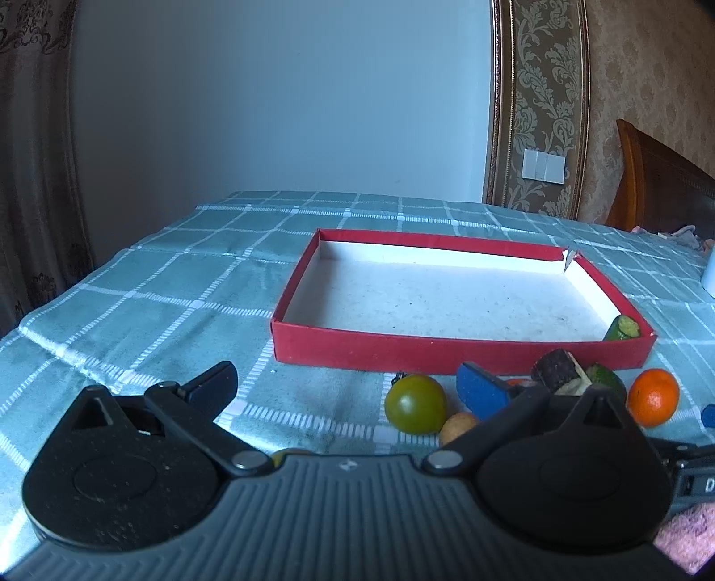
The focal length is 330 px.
### What's farther from the viewpoint: the spot at pixel <283, 132> or the spot at pixel <524, 445>?
a) the spot at pixel <524, 445>
b) the spot at pixel <283, 132>
b

### Camera distance of the spot at pixel <565, 42>?
a) 665 mm
b) 1185 mm
a

### The spot at pixel <206, 453> — depth?
a) 62 mm
b) 123 mm
c) 242 mm
a

